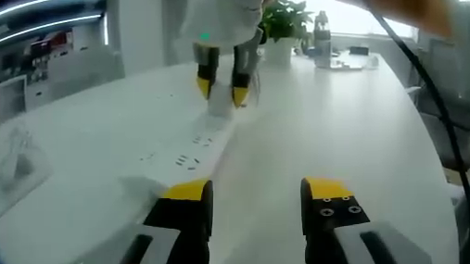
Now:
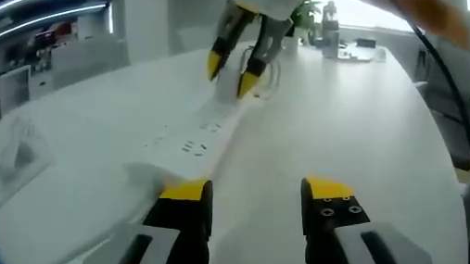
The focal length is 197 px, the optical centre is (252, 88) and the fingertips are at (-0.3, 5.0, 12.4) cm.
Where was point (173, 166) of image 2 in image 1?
[168, 179]
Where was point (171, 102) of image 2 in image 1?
[164, 115]
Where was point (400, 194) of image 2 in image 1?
[396, 200]
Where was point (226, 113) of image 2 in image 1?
[218, 127]
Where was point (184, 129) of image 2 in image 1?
[177, 143]
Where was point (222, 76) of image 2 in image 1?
[214, 90]
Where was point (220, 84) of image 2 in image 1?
[212, 98]
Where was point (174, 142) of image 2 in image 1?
[168, 156]
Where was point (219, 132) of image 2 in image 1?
[211, 146]
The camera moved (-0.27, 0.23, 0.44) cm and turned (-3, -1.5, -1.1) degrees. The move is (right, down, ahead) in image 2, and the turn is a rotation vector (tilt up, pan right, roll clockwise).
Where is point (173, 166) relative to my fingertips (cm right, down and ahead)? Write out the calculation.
Same point in image 1: (168, 179)
Lens distortion: too large to triangulate
Estimated depth ~ 16.2 cm
Right of the camera ~ -7.3 cm
Down from the camera ~ 7.2 cm
Offset = (right, down, depth) - fingertips = (-7.3, 7.2, 16.2) - (-0.3, 5.0, 12.4) = (-7.0, 2.2, 3.8) cm
Between the fingers? no
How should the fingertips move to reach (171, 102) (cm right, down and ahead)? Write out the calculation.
Same point in image 1: (164, 115)
Lens distortion: small
With the camera's turn undone = (164, 115) rotated by (3, 1.5, 1.1) degrees = (170, 103)
Shift in x = 170 - 171 = -1 px, too small to triangulate
Estimated depth ~ 34.3 cm
Right of the camera ~ -15.1 cm
Down from the camera ~ 2.6 cm
Offset = (right, down, depth) - fingertips = (-15.1, 2.6, 34.3) - (-0.3, 5.0, 12.4) = (-14.8, -2.4, 21.9) cm
Between the fingers? no
